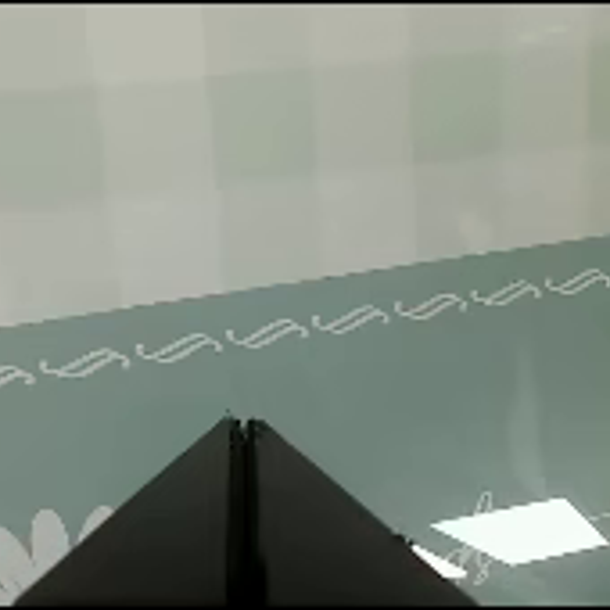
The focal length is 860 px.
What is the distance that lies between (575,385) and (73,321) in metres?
0.222

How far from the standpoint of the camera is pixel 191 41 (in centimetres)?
30.0

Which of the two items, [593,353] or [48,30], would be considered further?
[593,353]

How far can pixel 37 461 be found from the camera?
0.312 metres

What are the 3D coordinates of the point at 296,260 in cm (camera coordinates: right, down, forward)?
(-0.3, -1.7, 33.2)

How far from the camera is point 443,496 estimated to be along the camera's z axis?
37.6 centimetres

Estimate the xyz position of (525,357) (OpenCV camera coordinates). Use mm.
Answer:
(95, 23, 377)

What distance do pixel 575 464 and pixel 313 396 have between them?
0.135 m

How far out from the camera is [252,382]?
33.6 centimetres

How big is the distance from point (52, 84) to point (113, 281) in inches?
2.80

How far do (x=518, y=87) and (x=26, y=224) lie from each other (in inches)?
7.77

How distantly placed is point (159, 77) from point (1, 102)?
5.4cm

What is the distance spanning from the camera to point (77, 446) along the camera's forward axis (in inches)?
12.44

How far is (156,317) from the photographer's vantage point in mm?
318

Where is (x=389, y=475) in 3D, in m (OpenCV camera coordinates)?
(0.035, 0.072, 0.365)

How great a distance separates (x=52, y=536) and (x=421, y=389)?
15.9cm

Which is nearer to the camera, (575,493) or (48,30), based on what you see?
(48,30)

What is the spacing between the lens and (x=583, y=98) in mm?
359

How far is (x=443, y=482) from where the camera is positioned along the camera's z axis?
37.5 centimetres

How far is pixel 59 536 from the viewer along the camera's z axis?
0.319m
